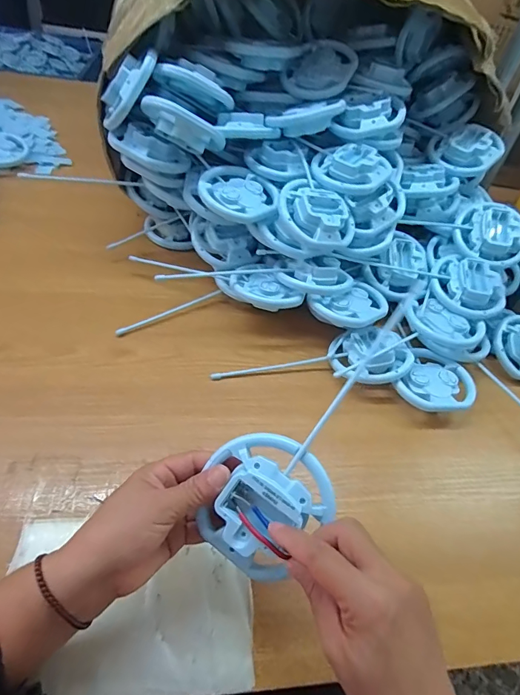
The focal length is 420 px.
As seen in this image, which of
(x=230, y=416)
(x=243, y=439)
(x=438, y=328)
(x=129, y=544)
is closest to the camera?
(x=129, y=544)

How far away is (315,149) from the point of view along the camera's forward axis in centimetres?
57.9

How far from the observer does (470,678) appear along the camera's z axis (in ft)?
3.145

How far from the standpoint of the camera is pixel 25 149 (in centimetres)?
80.5

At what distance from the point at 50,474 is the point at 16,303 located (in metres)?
0.315

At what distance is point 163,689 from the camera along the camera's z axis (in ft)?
1.012

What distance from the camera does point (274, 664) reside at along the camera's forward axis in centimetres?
32.7

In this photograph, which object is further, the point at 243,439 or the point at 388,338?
the point at 388,338

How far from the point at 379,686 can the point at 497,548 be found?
25.2 centimetres

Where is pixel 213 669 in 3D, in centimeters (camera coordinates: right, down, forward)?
(-3.6, 24.7, 31.8)

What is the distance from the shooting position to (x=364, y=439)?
1.579 ft

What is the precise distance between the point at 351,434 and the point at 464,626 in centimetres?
20.2

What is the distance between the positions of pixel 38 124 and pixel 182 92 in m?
0.551

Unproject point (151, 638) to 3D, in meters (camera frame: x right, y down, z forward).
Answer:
(-0.086, 0.231, 0.329)

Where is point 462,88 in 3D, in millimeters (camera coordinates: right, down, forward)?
(301, -385, 632)

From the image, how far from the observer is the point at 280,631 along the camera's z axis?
342 mm

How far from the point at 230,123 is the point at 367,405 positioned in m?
0.392

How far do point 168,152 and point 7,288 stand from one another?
0.315 m

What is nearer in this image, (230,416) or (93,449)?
(93,449)

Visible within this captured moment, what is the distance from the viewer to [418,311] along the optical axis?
0.555m

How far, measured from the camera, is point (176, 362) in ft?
1.714

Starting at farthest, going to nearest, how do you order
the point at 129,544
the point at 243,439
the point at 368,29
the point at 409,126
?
1. the point at 409,126
2. the point at 368,29
3. the point at 243,439
4. the point at 129,544

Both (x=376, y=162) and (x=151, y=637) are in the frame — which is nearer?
(x=151, y=637)
